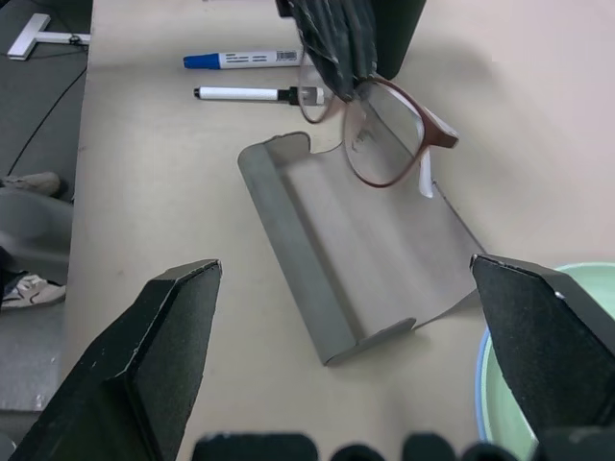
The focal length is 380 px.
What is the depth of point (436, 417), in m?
0.20
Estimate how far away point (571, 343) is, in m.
0.07
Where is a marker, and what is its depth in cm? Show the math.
Position in the image: (281, 58)
Edges: (183, 62), (300, 57)
Size in pixels = sqrt((300 - 183)**2 + (62 - 57)**2) = 117 px
Physical size ~ 10.5 cm
Depth = focal length * physical size / size in pixels = 380 * 10.5 / 117 = 34.1 cm
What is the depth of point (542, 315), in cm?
7.4
